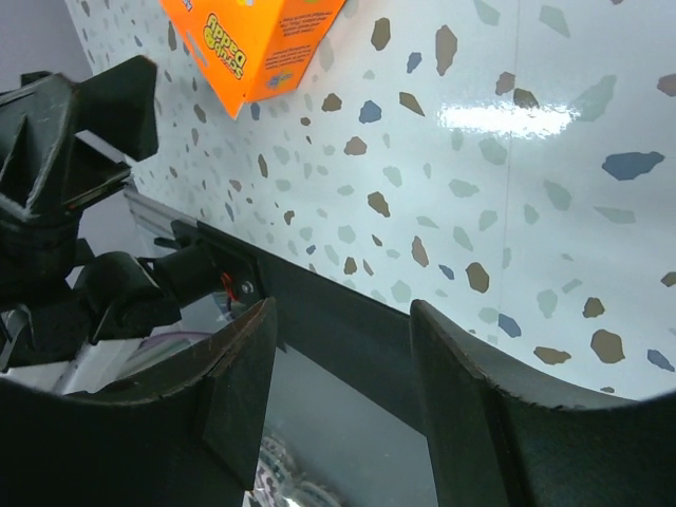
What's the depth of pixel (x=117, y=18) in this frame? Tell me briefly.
Pixel (x=117, y=18) sits about 42.8 centimeters away.

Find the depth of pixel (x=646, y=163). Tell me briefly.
It's about 15.4 centimeters away.

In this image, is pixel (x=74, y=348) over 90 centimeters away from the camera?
no

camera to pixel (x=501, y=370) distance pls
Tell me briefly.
Around 8.4 centimeters.

